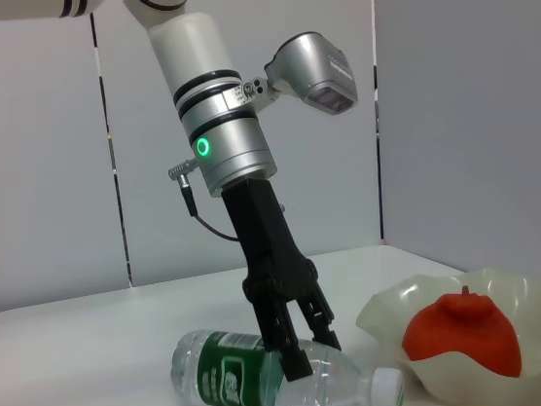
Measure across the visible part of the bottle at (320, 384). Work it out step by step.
Actual size ≈ 18.2 cm
Opposite edges: (172, 368), (403, 393)
Apparent size = √((403 − 172)² + (393 − 368)²) = 232 px
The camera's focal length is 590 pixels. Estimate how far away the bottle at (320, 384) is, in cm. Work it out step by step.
Depth = focal length × actual size / apparent size = 590 × 18.2 / 232 = 46.3 cm
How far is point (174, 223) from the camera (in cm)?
86.9
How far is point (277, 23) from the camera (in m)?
0.840
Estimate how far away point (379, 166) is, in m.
0.922
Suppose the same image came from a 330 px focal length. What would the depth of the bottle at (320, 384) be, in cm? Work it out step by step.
Depth = focal length × actual size / apparent size = 330 × 18.2 / 232 = 25.9 cm
